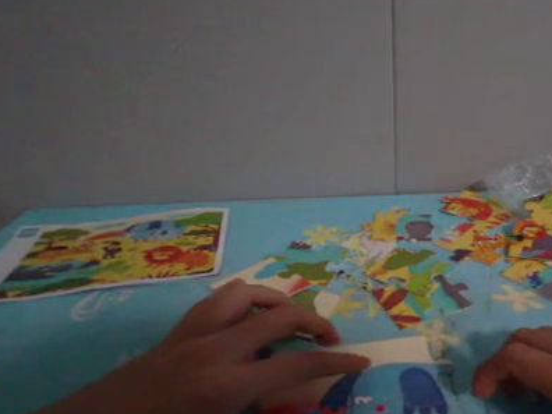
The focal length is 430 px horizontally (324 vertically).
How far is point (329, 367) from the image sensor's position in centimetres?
21.5

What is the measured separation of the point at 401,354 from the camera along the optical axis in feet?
0.835

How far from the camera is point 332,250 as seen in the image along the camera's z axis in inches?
14.86

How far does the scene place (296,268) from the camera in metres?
0.359

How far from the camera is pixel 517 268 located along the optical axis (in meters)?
0.305

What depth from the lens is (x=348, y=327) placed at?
0.288m

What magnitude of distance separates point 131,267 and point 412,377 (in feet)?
0.836

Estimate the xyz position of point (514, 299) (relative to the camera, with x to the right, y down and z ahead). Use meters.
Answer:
(0.171, 0.089, 0.278)

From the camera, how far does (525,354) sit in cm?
17.4

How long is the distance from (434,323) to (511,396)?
0.078 meters

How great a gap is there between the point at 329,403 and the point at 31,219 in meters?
0.399

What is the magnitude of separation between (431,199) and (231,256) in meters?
0.209

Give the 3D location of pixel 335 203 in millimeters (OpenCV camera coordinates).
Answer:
(63, -5, 464)

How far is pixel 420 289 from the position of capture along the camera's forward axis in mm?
305

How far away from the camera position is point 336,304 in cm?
31.2

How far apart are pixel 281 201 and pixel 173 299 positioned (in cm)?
18.2

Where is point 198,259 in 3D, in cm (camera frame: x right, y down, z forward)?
(-6.0, 5.9, 39.6)
